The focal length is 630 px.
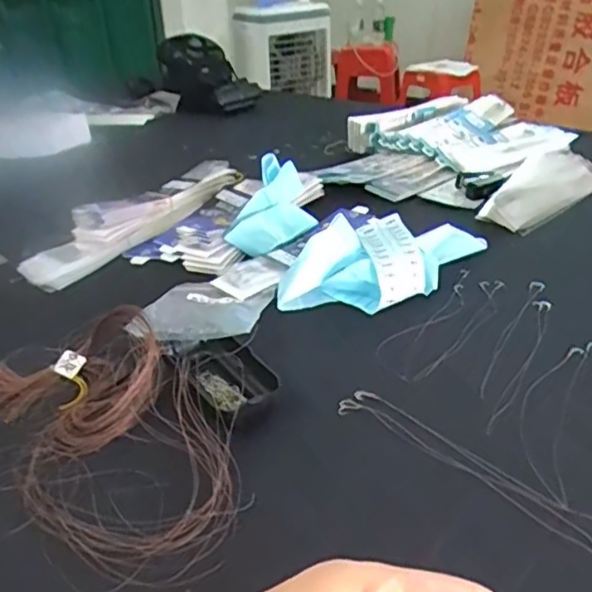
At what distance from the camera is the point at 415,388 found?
18.07 inches

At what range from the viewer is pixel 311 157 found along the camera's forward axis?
2.969ft

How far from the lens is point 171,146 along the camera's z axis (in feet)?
3.733

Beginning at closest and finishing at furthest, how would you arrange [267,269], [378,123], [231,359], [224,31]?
[231,359]
[267,269]
[378,123]
[224,31]

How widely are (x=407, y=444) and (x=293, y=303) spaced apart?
18.4 cm

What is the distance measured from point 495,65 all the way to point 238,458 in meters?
2.674

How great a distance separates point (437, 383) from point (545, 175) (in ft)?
1.274

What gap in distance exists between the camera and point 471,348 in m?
0.490

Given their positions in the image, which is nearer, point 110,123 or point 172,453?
point 172,453

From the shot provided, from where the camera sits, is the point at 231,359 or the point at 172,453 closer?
the point at 172,453

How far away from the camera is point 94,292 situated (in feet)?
2.074

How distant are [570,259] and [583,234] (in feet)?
0.216

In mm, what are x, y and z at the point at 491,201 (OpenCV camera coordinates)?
(213, -104, 683)

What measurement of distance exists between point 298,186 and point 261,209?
0.060 m

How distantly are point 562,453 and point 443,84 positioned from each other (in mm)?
2191

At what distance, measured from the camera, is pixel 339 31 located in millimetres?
2378

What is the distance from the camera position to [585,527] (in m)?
0.343

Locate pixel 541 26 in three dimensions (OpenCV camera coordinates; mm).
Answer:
(999, -1097, 2554)

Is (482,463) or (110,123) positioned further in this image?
(110,123)

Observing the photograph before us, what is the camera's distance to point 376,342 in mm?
505

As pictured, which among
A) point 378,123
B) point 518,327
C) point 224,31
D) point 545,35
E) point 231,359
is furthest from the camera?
point 545,35

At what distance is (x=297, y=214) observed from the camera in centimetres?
69.6

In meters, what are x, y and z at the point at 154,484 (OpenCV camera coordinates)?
(-0.091, 0.121, 0.402)
